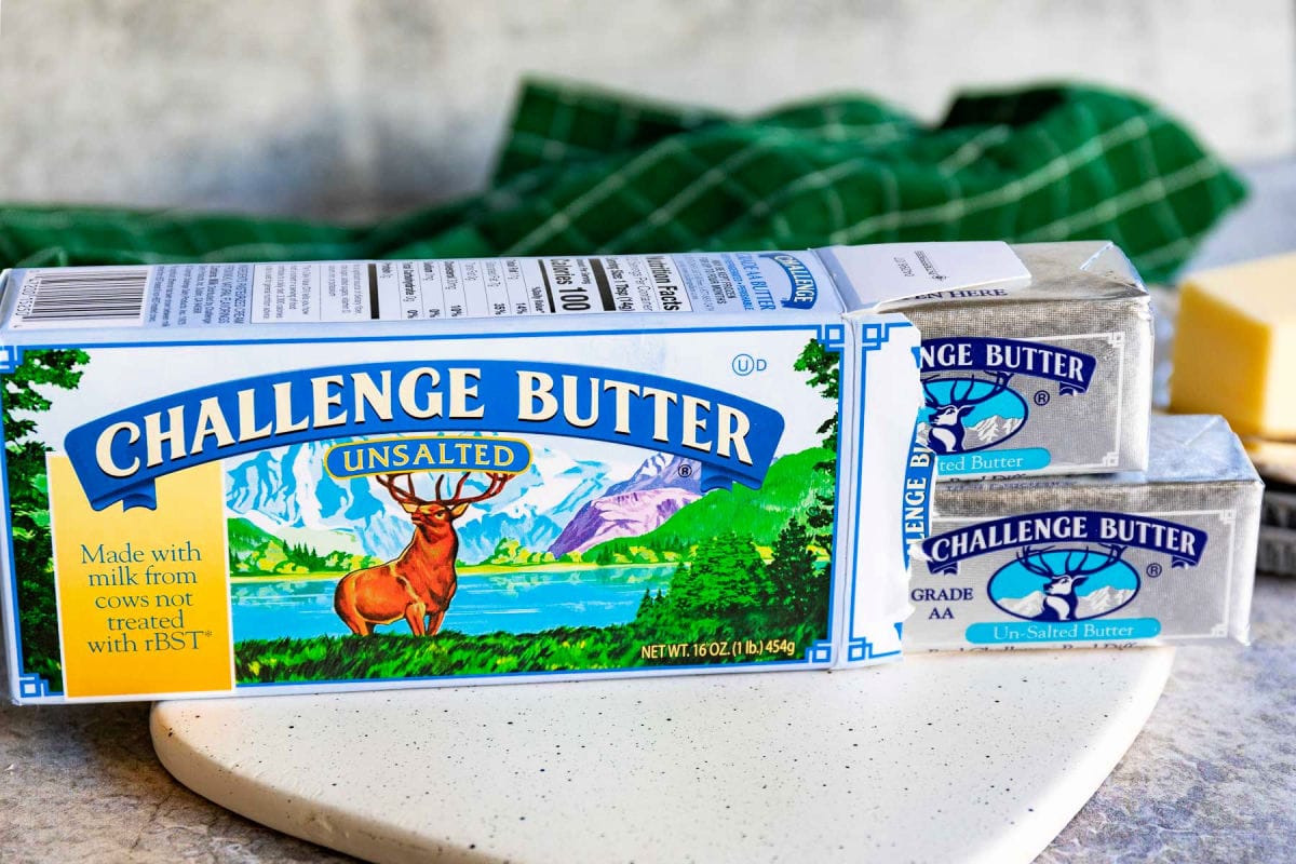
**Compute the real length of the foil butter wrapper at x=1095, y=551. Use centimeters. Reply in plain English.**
The longest visible dimension of the foil butter wrapper at x=1095, y=551 is 7.8 centimeters.

